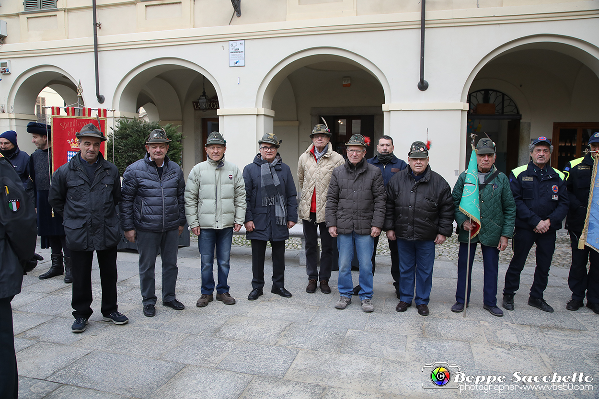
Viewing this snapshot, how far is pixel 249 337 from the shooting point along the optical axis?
3.72 m

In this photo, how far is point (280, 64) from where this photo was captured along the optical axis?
30.7 ft

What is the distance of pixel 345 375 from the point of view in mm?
3055

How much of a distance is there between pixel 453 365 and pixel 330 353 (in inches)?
38.2

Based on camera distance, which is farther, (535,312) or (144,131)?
(144,131)

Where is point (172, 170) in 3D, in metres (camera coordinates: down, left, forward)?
(-0.31, 1.35, 4.32)

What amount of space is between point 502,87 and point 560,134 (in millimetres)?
1994

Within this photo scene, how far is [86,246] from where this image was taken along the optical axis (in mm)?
3742

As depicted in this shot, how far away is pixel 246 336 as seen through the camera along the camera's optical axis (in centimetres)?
375

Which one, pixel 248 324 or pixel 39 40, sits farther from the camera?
pixel 39 40

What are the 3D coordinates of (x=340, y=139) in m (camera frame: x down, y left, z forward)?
(-1.94, -1.32, 13.08)

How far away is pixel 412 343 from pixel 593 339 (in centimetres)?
168

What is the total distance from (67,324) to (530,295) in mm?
4947

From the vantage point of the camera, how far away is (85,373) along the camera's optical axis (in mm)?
3088

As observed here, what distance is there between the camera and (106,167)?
13.0ft

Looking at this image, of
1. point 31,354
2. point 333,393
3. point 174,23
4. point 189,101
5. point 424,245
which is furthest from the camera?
point 189,101

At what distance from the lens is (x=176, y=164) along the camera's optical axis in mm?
4328

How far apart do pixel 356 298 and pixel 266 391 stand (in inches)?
86.2

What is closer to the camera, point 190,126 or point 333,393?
point 333,393

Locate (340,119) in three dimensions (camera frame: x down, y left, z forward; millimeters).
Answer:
(-2568, -1322, 12984)

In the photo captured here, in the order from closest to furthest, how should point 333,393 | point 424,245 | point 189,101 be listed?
point 333,393 → point 424,245 → point 189,101

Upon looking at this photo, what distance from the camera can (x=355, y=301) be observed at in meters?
4.71

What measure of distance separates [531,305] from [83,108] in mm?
6508
